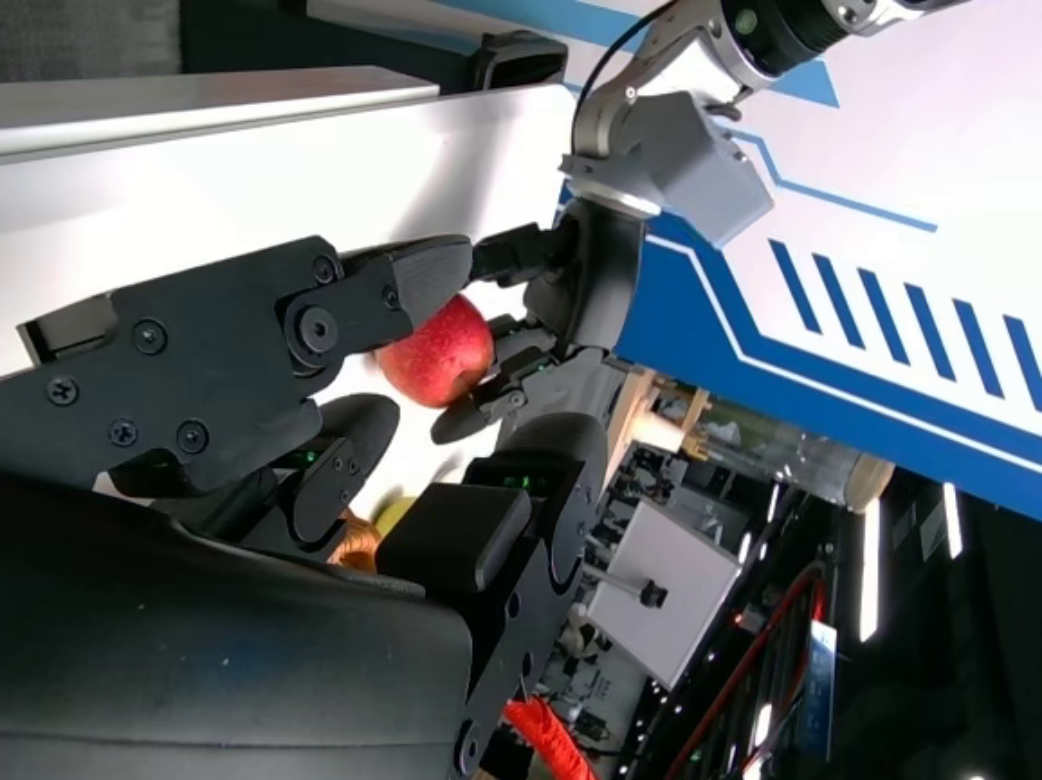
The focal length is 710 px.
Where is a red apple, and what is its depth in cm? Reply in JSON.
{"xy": [435, 364], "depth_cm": 40.9}
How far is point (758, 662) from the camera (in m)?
4.679
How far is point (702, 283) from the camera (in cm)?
107.4
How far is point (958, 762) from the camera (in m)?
2.913
